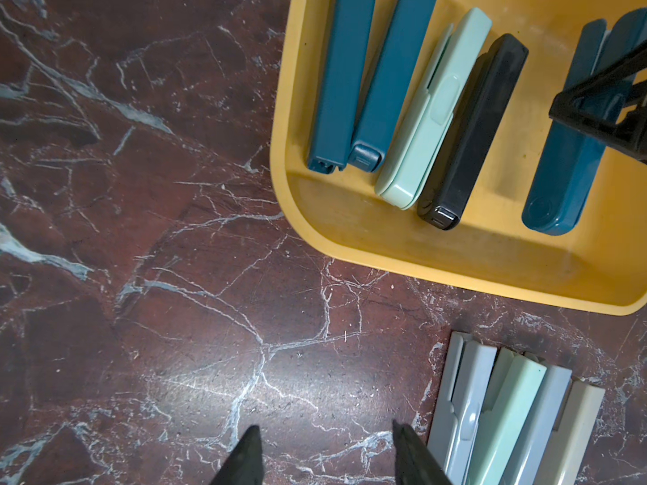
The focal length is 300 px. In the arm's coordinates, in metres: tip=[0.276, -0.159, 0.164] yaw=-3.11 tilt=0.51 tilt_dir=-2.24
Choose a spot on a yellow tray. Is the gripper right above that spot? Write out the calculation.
Yellow tray: at (595, 269)
Going straight down, the gripper lands at: (263, 318)
Error right in the image ≈ 0.328 m
Error up in the image ≈ 0.030 m
Image right, in the arm's axes = (cos(yaw), sin(yaw)) = (cos(-3.11), sin(-3.11)) = (-1.000, -0.032)
Image up, in the arm's axes = (-sin(yaw), cos(yaw)) = (0.032, -1.000)
Move = error right * image right + error up * image up = 0.328 * (-1.000, -0.032) + 0.030 * (0.032, -1.000) = (-0.327, -0.040) m
Target = tip + move = (0.276, -0.159) + (-0.327, -0.040) = (-0.051, -0.199) m
Distance to move = sqrt((-0.327)^2 + (-0.040)^2) = 0.329 m
Lined up (within 0.02 m)? 0.329 >= 0.02, so no
